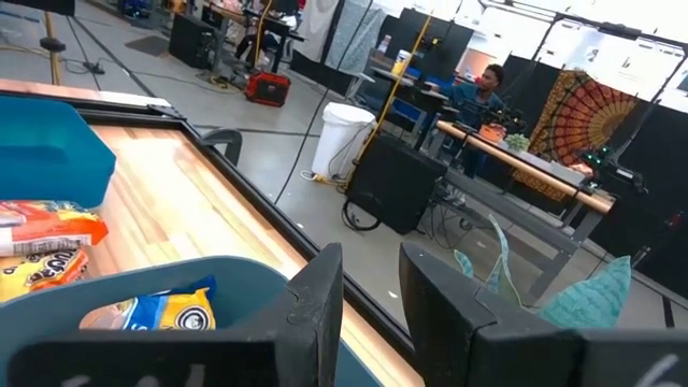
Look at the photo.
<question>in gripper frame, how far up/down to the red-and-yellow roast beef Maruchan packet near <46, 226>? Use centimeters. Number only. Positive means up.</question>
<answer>-7.2</answer>
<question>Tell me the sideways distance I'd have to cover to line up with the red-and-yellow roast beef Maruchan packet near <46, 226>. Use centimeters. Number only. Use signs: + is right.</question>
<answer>-26.2</answer>
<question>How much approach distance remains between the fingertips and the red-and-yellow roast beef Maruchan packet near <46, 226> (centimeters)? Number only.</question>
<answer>16.9</answer>
